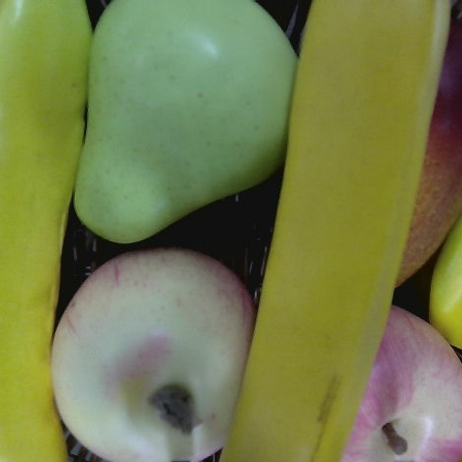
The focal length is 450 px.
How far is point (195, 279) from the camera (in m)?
0.160
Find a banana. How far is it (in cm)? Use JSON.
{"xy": [372, 53], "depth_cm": 11.3}
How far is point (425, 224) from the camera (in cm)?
15.6
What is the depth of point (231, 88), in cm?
11.9
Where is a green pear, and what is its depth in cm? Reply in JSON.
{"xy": [191, 77], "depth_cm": 11.8}
